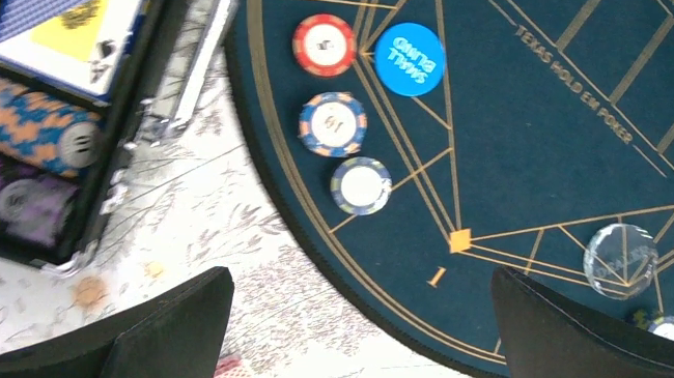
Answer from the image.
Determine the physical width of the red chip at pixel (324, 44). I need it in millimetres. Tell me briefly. About 41 mm across.
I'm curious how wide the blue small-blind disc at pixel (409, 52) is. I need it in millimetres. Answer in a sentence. My estimate is 51 mm.
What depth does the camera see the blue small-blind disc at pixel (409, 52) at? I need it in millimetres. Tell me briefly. Depth: 312 mm.
